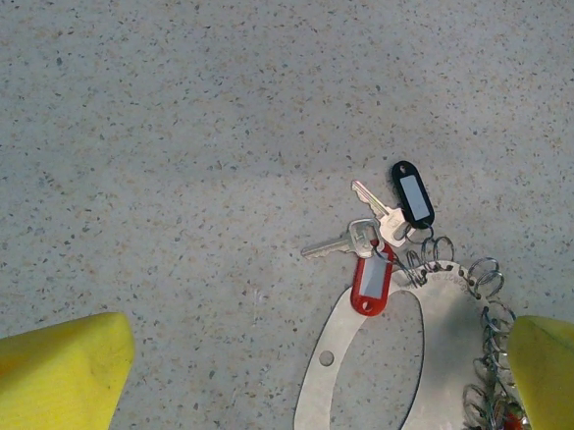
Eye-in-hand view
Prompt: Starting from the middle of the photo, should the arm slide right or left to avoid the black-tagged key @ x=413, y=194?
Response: Left.

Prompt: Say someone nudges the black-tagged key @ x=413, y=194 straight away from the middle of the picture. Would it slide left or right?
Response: Right.

